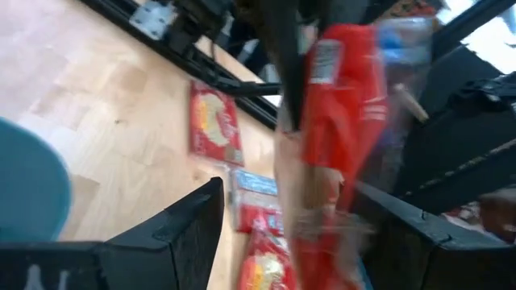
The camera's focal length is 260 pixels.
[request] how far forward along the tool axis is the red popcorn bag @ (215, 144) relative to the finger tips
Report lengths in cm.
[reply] Looks like 31.4 cm.
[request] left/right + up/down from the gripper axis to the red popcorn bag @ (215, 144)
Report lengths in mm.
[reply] Shift 85 mm left and 89 mm down.
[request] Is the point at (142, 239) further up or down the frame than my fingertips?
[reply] In the frame, the point at (142, 239) appears further down.
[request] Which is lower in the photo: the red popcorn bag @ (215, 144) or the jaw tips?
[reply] In the photo, the jaw tips appear lower than the red popcorn bag @ (215, 144).
